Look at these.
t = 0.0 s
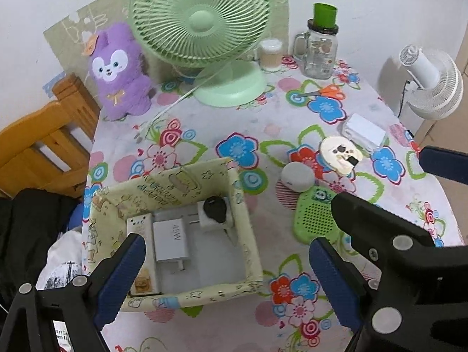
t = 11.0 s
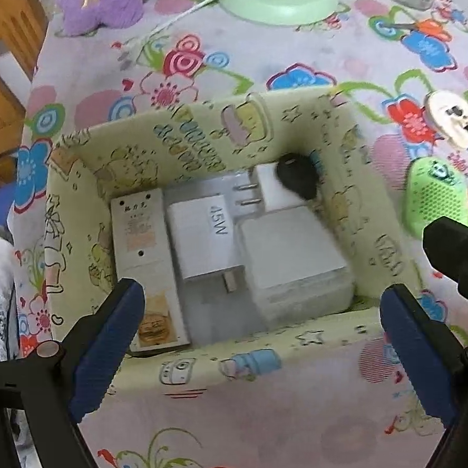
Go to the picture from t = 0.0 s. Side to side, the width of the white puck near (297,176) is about 5.3 cm.
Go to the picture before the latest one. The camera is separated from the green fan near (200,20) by 23.9 cm.
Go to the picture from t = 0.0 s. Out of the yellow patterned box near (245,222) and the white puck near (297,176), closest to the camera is the yellow patterned box.
